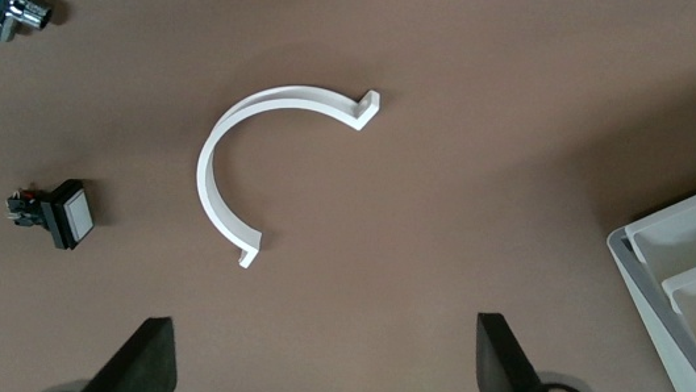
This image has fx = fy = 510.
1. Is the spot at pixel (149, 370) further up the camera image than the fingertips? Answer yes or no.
No.
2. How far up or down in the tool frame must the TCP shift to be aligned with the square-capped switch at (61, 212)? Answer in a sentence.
The up/down move of the end effector in its own frame that lines it up with the square-capped switch at (61, 212) is 2.4 cm down.
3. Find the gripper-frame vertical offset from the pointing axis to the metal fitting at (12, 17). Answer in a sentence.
For the arm to point straight at the metal fitting at (12, 17), its up/down shift in the gripper frame is 12.4 cm up.
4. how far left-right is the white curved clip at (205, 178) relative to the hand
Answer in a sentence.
The arm's lateral step to align the jaws with the white curved clip at (205, 178) is 11.4 cm to the left.
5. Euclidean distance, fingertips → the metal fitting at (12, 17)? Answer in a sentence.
The metal fitting at (12, 17) sits 32.4 cm from the gripper's fingertips.
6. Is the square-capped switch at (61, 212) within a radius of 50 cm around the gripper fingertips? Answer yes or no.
yes
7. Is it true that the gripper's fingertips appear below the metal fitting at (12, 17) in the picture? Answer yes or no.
Yes.
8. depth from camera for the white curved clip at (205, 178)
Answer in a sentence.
The white curved clip at (205, 178) appears at a camera distance of 40.9 cm.
